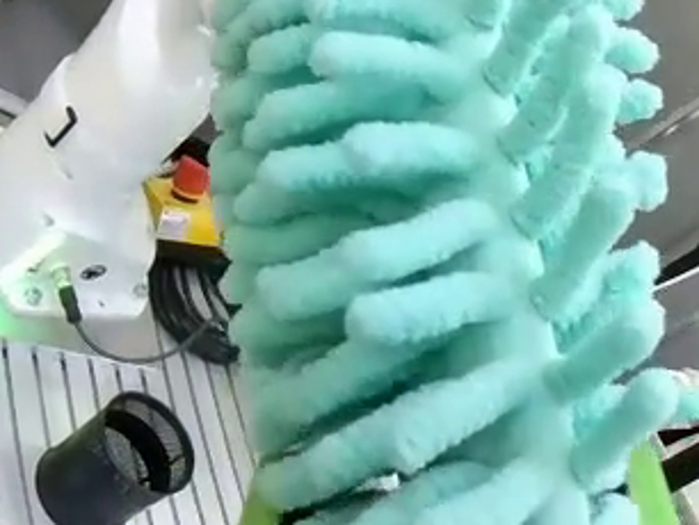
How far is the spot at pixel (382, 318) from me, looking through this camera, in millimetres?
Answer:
105 millimetres
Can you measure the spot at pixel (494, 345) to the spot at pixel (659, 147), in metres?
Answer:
2.449 metres
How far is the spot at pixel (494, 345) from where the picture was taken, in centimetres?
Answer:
11.0 centimetres
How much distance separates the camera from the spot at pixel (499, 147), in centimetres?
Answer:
11.7 centimetres
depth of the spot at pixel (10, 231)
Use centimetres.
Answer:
58.6 centimetres
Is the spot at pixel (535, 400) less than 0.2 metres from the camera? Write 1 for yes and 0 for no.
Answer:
1
